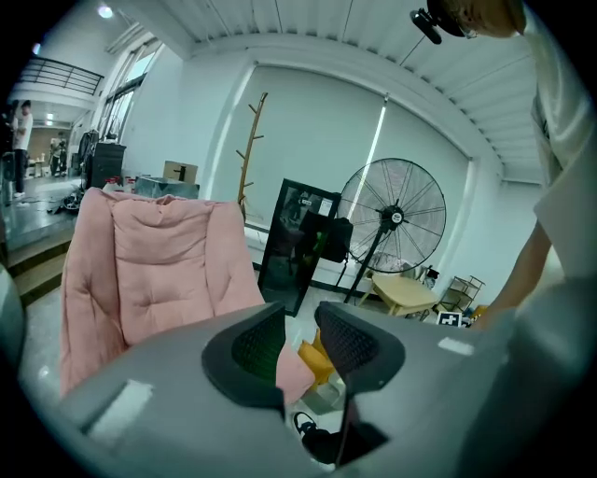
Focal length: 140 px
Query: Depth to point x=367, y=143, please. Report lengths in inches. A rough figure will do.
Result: 54 in
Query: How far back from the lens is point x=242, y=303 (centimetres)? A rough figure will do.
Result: 42 cm
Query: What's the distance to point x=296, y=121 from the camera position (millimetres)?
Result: 1330 mm
